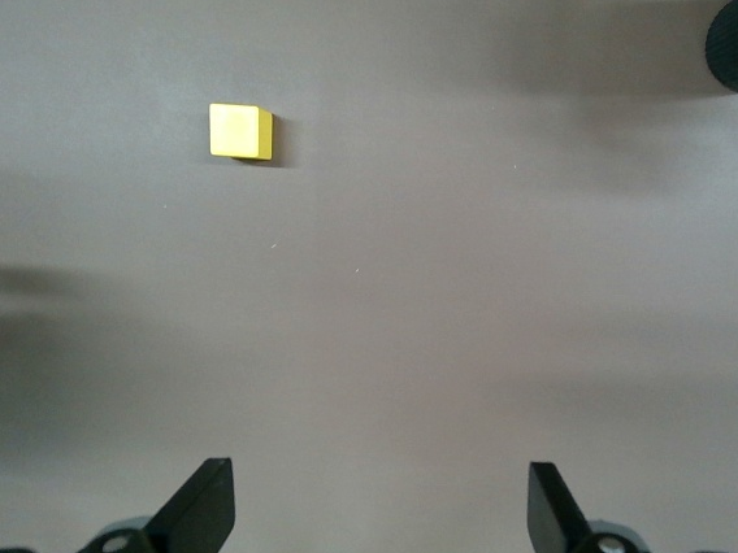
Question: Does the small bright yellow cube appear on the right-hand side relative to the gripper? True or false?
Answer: False

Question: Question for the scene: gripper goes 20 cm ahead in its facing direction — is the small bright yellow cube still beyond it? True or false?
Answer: True

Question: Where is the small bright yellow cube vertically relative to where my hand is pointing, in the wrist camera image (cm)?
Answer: 18.4 cm up

